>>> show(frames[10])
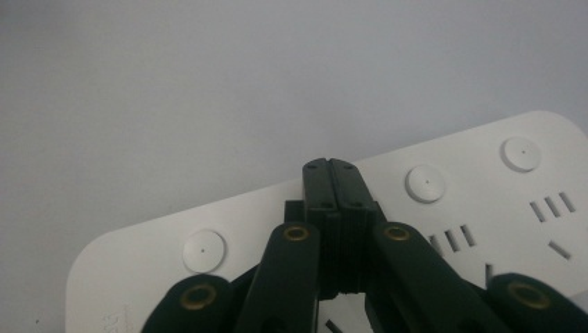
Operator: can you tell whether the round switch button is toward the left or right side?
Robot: Right
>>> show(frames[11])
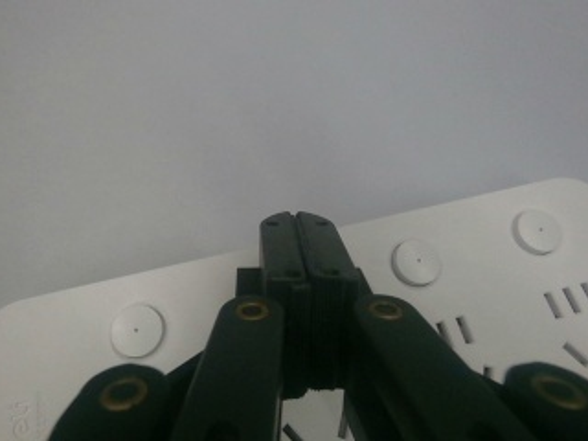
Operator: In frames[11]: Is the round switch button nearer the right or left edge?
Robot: Right
